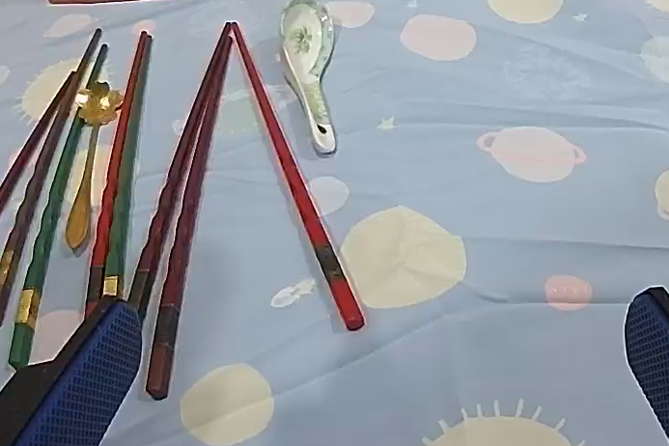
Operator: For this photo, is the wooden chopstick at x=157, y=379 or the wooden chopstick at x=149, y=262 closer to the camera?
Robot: The wooden chopstick at x=157, y=379
